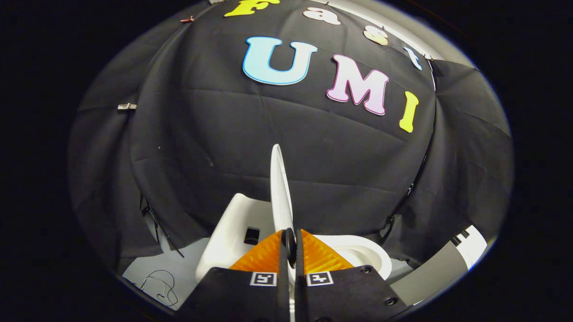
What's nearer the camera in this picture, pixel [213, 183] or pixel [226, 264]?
pixel [226, 264]

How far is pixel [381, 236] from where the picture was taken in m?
1.056

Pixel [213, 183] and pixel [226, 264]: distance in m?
0.522

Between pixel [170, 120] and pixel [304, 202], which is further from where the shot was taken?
pixel [304, 202]

